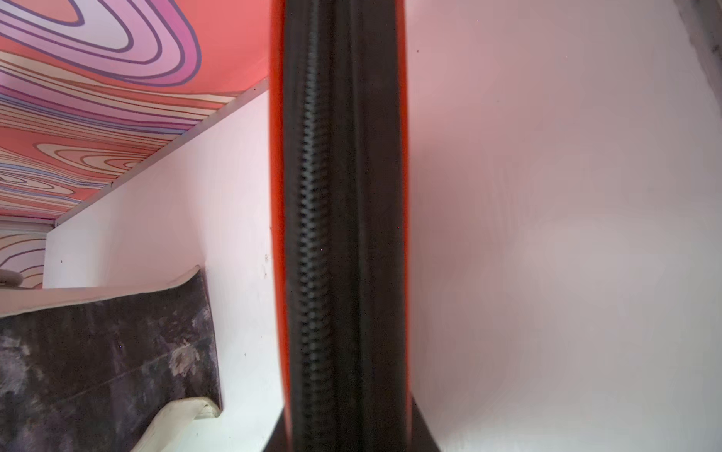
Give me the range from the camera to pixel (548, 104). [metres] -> 0.171 metres.
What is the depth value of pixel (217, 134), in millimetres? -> 339 millimetres.
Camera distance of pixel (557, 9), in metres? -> 0.173 metres.
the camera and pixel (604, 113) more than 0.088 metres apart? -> Yes.
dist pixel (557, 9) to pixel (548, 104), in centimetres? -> 5.8 centimetres.
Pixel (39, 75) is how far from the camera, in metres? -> 0.285 metres.
